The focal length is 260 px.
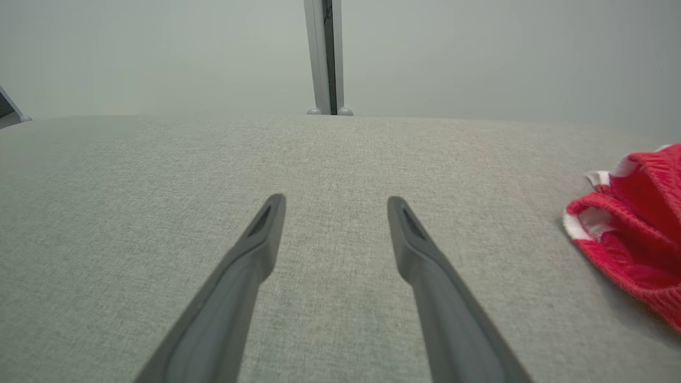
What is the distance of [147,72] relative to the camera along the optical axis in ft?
2.102

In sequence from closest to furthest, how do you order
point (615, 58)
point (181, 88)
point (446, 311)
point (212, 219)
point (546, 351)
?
point (446, 311)
point (546, 351)
point (212, 219)
point (615, 58)
point (181, 88)

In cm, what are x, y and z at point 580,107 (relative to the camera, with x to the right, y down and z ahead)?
(52.3, -17.7, 55.0)

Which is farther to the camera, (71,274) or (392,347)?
(71,274)

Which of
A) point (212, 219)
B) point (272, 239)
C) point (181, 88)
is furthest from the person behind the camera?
point (181, 88)

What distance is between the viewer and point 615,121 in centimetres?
55.2

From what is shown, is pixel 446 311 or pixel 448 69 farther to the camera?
pixel 448 69

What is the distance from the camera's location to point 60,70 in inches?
26.27

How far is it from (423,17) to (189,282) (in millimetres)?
584

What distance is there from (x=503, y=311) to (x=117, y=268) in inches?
9.34

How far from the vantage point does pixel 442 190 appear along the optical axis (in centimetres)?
21.2

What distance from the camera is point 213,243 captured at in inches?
7.06

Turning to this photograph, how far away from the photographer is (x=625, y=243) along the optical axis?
156 millimetres

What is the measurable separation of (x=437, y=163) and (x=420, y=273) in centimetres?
18.4

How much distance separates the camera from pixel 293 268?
16.2cm

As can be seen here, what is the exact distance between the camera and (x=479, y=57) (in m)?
0.530

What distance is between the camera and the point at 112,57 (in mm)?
626

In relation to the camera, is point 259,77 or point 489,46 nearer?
point 489,46

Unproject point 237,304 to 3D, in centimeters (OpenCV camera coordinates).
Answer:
(-2.6, 2.9, 6.5)

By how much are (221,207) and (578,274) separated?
0.810ft

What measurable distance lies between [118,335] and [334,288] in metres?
0.120

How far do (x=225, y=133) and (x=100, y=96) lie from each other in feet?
2.243

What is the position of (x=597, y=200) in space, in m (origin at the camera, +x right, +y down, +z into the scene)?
(0.166, 0.008, 0.163)
